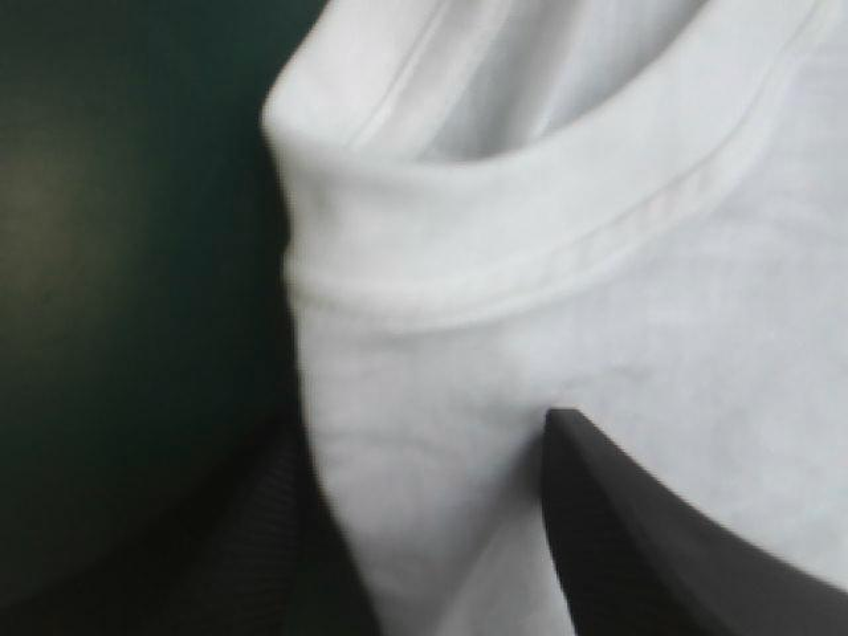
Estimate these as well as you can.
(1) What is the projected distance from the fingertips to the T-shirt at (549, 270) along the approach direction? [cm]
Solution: 0.9 cm.
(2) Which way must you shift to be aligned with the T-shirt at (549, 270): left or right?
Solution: Right.
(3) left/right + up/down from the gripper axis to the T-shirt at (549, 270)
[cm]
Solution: 2.2 cm right, then 3.3 cm up.
